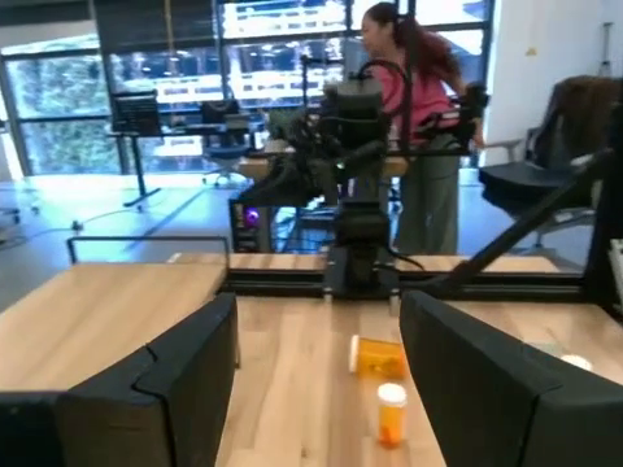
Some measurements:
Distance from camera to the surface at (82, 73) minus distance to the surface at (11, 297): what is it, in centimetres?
191 centimetres
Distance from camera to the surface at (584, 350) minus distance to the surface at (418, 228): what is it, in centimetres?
-158 centimetres
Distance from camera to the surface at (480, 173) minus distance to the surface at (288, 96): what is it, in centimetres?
-134 centimetres
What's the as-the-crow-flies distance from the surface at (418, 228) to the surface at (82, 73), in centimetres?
404 centimetres
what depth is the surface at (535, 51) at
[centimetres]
415 centimetres
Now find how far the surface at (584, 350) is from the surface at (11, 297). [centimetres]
284 centimetres
